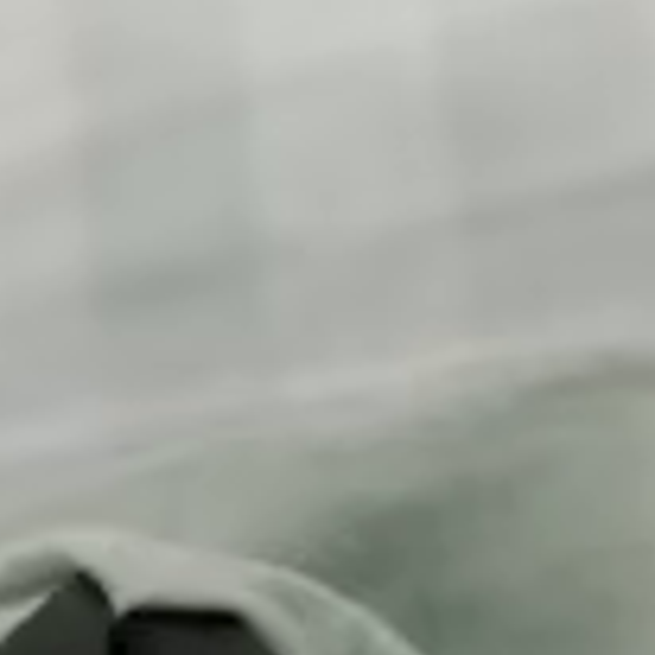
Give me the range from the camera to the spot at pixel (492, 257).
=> 28.6 cm
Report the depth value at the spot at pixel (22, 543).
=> 30.6 cm
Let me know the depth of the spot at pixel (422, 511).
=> 28.3 cm
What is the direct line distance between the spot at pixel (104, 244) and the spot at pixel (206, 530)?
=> 6.6 cm
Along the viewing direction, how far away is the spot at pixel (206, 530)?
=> 29.4 cm
